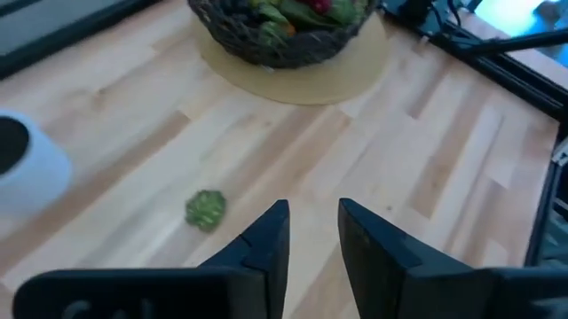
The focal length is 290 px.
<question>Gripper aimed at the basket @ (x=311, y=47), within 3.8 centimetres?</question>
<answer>no</answer>
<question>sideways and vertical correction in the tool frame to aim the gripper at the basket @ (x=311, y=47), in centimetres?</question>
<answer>right 2.3, up 7.0</answer>
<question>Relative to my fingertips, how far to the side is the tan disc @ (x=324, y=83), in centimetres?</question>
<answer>right 5.3</answer>
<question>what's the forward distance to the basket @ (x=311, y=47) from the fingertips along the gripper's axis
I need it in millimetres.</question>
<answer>346</answer>
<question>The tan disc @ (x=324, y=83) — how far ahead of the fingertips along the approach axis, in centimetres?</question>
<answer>41.4</answer>
